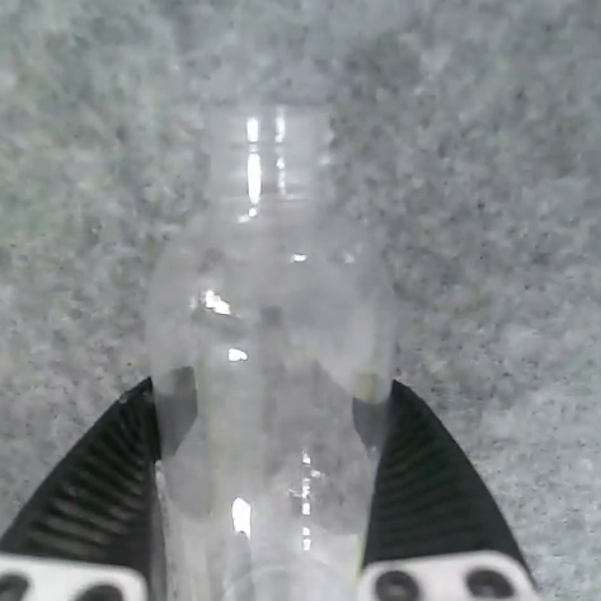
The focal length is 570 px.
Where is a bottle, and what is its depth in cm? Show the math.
Location: (271, 311)
Edge pixels: (150, 353), (391, 353)
Size in pixels = 391 - 150 = 241 px
Physical size: about 5.5 cm
Depth = focal length * physical size / size in pixels = 570 * 5.5 / 241 = 13.0 cm
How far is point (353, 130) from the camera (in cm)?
12.0
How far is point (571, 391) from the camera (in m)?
0.147
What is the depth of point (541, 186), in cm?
12.6
